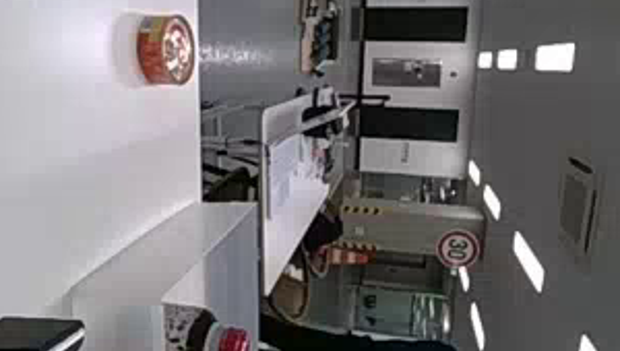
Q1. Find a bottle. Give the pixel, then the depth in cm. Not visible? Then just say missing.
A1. (x=197, y=343), 41cm

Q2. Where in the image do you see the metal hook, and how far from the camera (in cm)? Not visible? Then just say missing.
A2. missing

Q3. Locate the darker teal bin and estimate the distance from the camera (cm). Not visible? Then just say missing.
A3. missing

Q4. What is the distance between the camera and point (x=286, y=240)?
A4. 163cm

